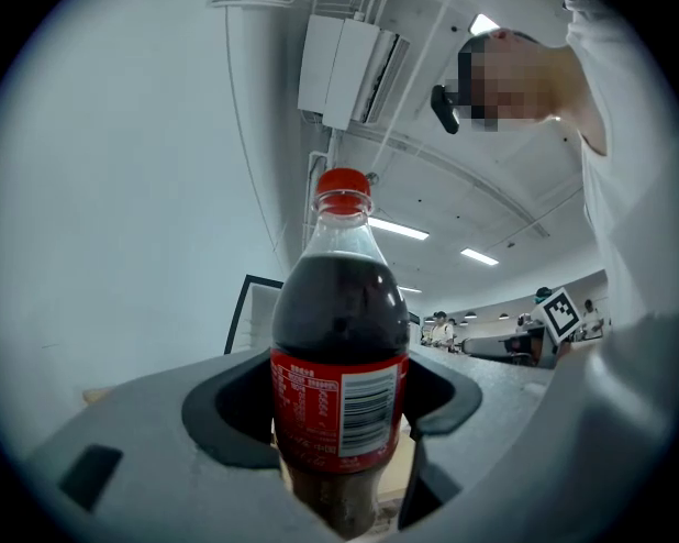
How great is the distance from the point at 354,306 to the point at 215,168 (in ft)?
3.637

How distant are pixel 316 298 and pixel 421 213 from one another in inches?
150.66

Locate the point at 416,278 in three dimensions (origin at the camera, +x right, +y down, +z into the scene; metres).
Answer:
(2.902, 0.274, 5.906)

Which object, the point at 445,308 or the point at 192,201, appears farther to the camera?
the point at 445,308

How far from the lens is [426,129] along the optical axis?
58.74 inches

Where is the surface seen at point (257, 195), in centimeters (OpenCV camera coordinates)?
(-75.8, -70.9, 136.0)

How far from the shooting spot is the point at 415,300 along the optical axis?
6344 mm

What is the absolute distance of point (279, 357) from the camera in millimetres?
74

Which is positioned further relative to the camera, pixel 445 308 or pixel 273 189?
pixel 445 308

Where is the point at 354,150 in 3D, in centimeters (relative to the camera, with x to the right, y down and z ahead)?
(22.8, -181.0, 213.5)

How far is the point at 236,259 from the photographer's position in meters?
1.280

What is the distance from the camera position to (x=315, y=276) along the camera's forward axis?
7.8cm

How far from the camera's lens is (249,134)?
876 mm

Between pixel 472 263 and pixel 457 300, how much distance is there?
2.166 metres

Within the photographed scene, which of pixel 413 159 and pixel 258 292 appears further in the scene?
pixel 413 159

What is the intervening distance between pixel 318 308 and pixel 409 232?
3.001 meters

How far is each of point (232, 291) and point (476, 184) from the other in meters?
3.562

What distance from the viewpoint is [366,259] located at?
0.082 meters

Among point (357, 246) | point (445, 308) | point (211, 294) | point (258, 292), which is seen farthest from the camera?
point (445, 308)

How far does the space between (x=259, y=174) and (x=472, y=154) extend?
102.75 inches

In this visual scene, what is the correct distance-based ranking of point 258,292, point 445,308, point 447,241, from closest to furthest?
1. point 258,292
2. point 447,241
3. point 445,308

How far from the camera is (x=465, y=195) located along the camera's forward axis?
96.18 inches

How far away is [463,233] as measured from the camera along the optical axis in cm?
345.7
